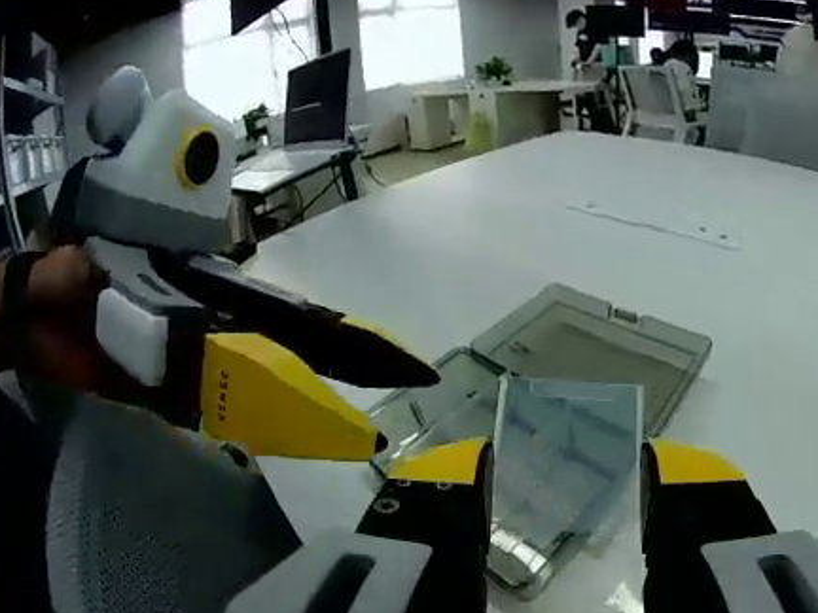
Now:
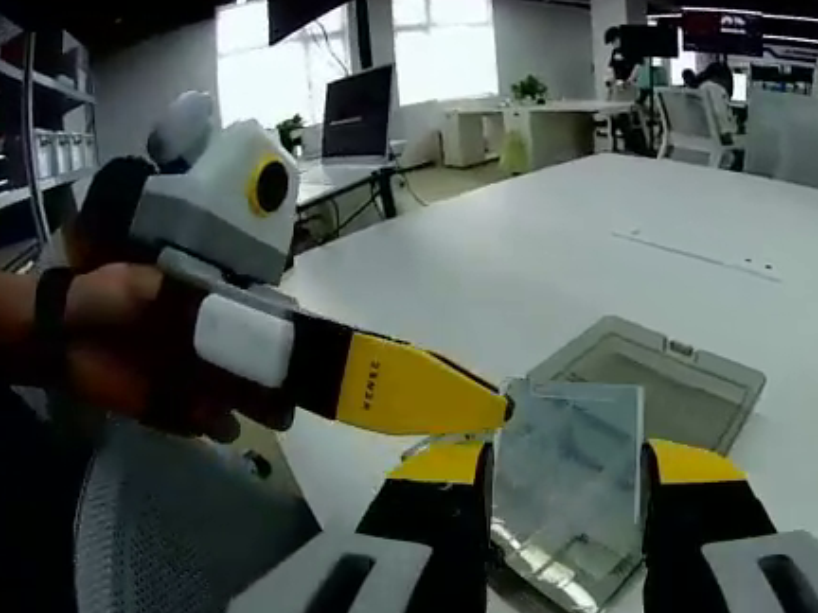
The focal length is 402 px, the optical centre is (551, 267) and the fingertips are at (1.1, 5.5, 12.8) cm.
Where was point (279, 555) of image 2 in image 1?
[247, 540]
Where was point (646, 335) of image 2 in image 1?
[591, 303]
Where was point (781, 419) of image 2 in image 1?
[730, 384]
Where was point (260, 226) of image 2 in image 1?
[190, 199]
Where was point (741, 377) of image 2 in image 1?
[687, 343]
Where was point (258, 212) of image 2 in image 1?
[187, 185]
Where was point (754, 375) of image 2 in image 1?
[700, 340]
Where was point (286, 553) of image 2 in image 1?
[269, 544]
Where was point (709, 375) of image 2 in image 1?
[655, 341]
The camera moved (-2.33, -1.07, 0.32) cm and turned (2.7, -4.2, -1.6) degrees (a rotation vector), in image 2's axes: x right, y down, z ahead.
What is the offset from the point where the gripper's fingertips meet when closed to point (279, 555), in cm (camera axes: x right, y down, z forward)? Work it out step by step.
Same point in image 1: (247, 540)
Lens distortion: too large to triangulate
Depth by eye ≈ 16.5 cm
Right of the camera ≈ -18.0 cm
Down from the camera ≈ 19.1 cm
From the fingertips = (right, down, depth) - fingertips = (-18.0, 19.1, 16.5) - (1.1, 5.5, 12.8) = (-19.1, 13.6, 3.7) cm
Between the fingers? no
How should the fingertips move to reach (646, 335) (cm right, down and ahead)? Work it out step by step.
Same point in image 1: (591, 303)
Lens distortion: too large to triangulate
Depth by eye ≈ 35.2 cm
Right of the camera ≈ 8.5 cm
Down from the camera ≈ 6.2 cm
From the fingertips = (right, down, depth) - fingertips = (8.5, 6.2, 35.2) - (1.1, 5.5, 12.8) = (7.4, 0.7, 22.4) cm
Between the fingers? no
